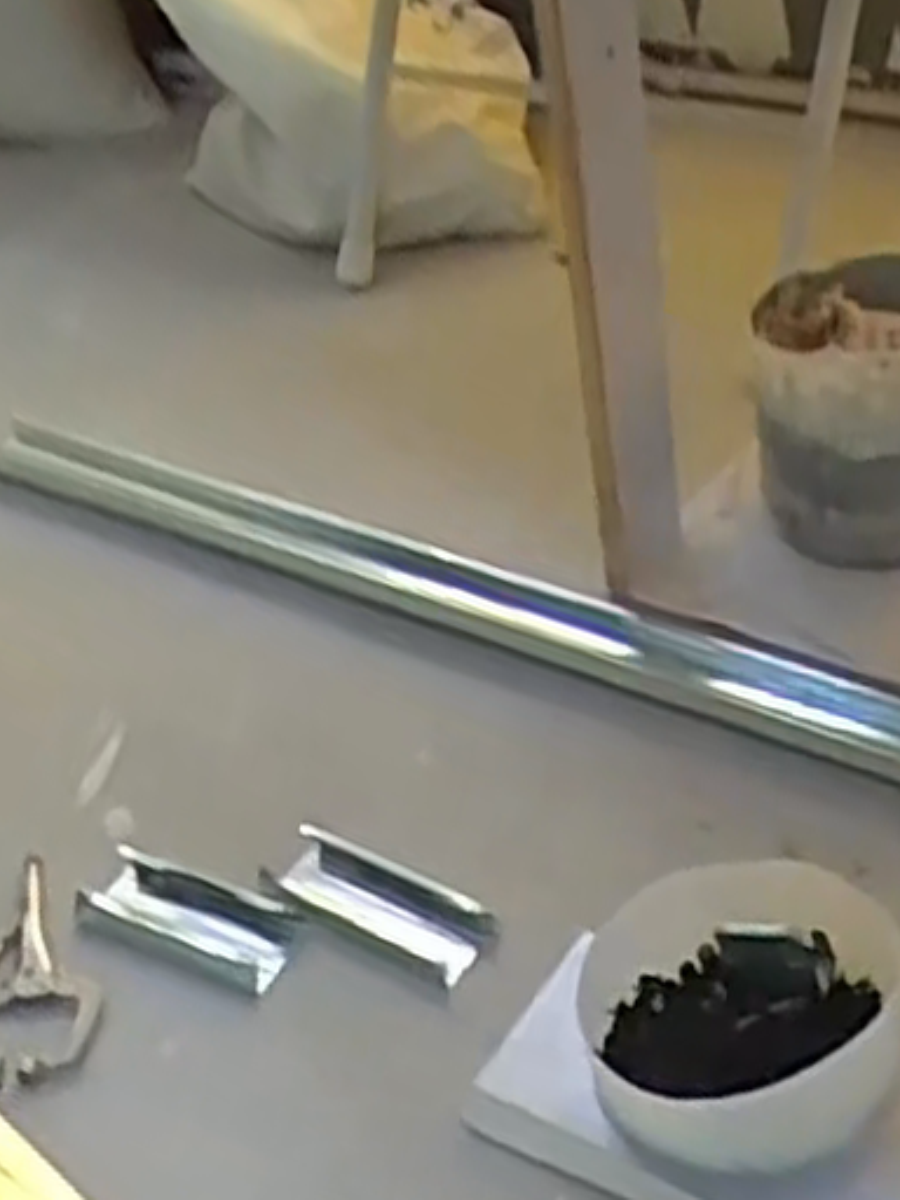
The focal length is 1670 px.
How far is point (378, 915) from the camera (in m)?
0.99
